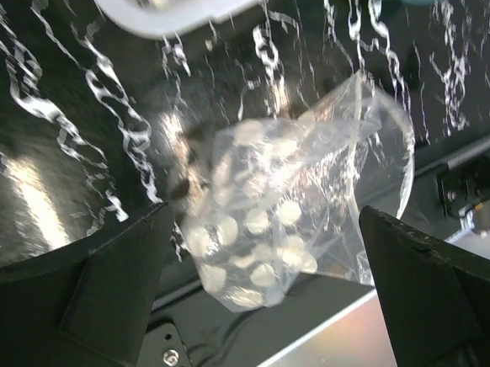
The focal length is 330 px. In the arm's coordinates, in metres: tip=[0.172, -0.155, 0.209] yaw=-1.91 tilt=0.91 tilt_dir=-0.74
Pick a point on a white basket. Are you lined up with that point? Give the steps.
White basket: at (183, 7)
Where the gripper would land if lowered straight down: (179, 176)
Error right in the image ≈ -0.018 m
Error up in the image ≈ 0.121 m
Image right, in the arm's axes = (cos(yaw), sin(yaw)) = (cos(-1.91), sin(-1.91)) = (-0.333, -0.943)
Image up, in the arm's axes = (-sin(yaw), cos(yaw)) = (0.943, -0.333)
Move = error right * image right + error up * image up = -0.018 * (-0.333, -0.943) + 0.121 * (0.943, -0.333) = (0.120, -0.023) m
Target = tip + move = (0.172, -0.155) + (0.120, -0.023) = (0.292, -0.178) m
Distance to move = sqrt(0.120^2 + (-0.023)^2) = 0.122 m
Lined up (within 0.02 m)? 0.122 >= 0.02, so no
